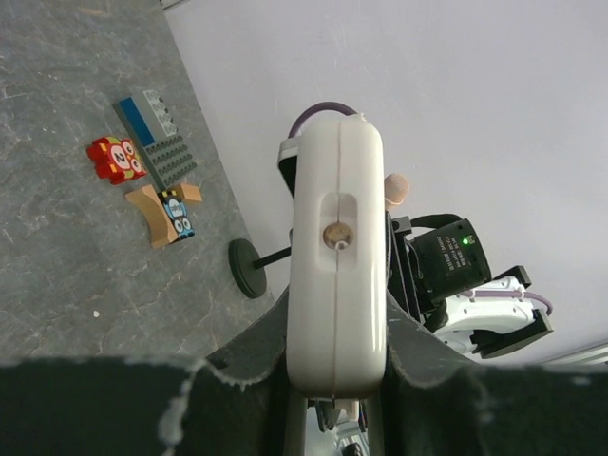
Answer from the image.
whether pixel (150, 256) is farther from the viewer than pixel (67, 323)
Return a boolean.

True

What's the depth to pixel (501, 65)? Tell me briefly.

790 mm from the camera.

How far would I have to move to get from pixel (67, 323) to pixel (202, 191) in a straight line? Tell me briefly.

Approximately 385 mm.

